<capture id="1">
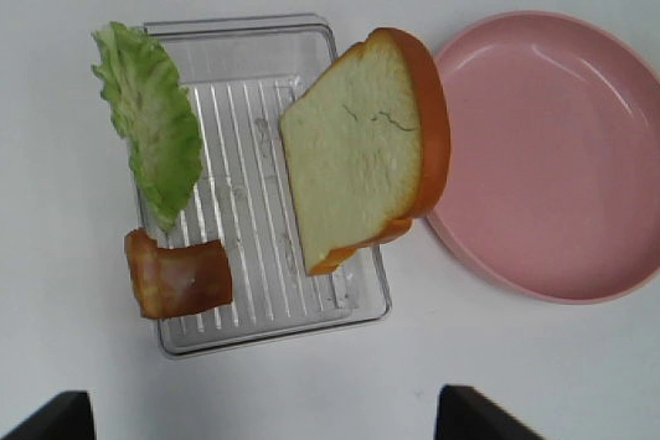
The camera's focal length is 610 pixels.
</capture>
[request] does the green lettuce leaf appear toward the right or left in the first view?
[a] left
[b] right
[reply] a
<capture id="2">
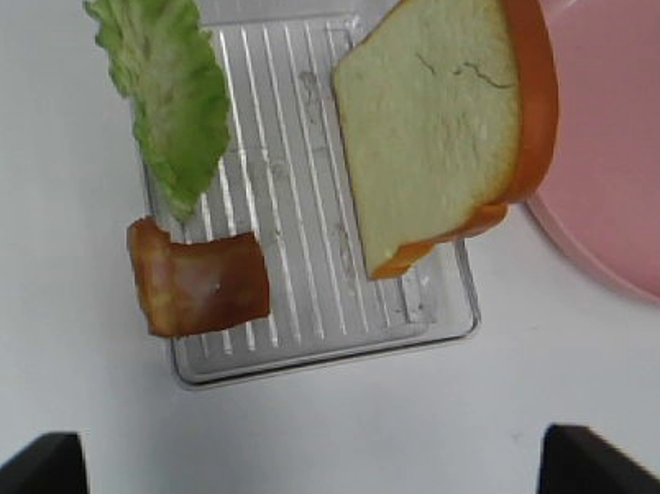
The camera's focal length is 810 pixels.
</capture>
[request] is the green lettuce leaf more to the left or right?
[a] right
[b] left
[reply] b
